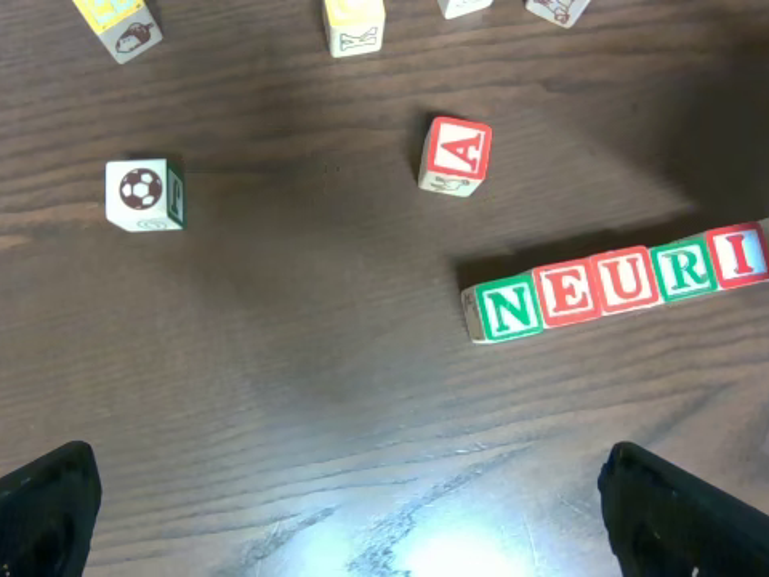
1. How far is the cube seen at (361,42) from where the picture was taken? A rough figure will do.
approximately 0.28 meters
2. How broad is the block seen at (143,183)? A rough figure will do.
approximately 0.04 meters
3. Tell me the distance from the viewpoint to the block seen at (143,183). A rough figure will do.
approximately 0.25 meters
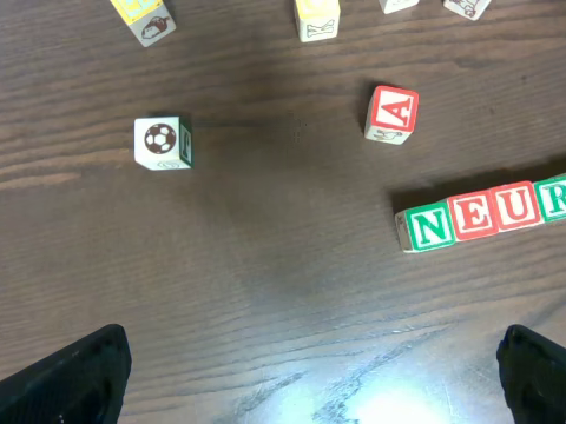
4. How far is the cube seen at (311,27) from where the picture was taken? A rough figure will do.
approximately 0.28 meters
5. Tell me the distance from the viewpoint to the block seen at (162,134). A rough figure will do.
approximately 0.25 meters
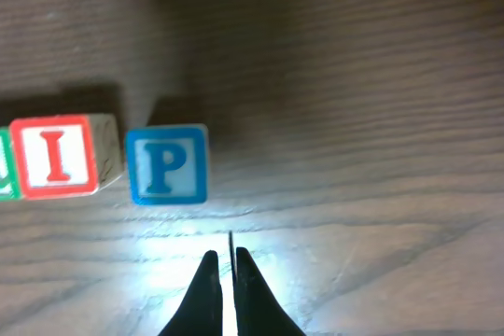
6. How far is the block seen at (165,148) from where the picture was taken? A rough figure will do.
approximately 0.11 meters
